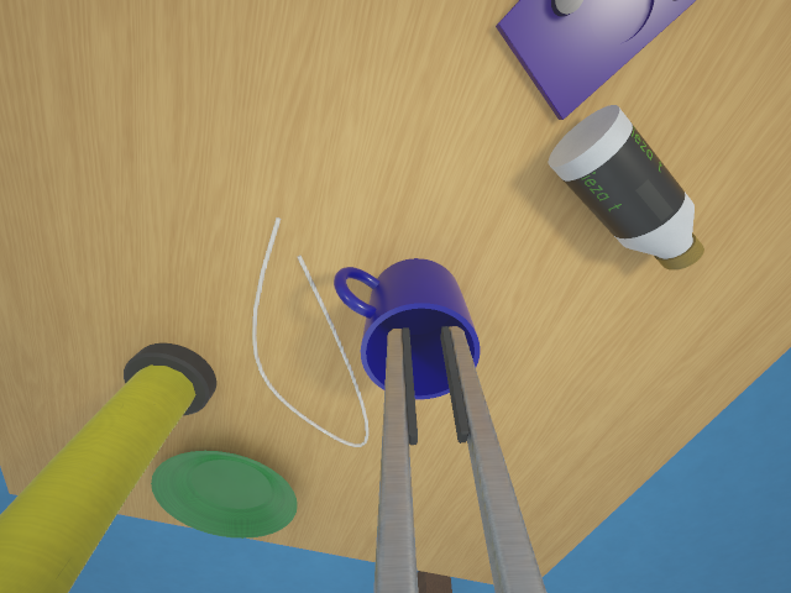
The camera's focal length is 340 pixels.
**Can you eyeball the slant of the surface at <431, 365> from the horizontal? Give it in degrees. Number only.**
90

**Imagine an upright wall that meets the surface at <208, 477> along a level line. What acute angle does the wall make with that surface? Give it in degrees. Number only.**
90

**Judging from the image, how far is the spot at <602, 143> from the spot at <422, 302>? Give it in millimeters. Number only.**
156

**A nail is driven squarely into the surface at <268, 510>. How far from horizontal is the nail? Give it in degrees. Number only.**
66

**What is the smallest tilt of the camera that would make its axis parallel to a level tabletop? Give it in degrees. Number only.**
62

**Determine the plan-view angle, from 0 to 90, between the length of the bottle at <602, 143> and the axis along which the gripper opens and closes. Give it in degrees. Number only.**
42

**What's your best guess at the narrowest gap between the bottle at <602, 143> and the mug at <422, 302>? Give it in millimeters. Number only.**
115

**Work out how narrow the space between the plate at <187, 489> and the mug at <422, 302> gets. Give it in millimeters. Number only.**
241

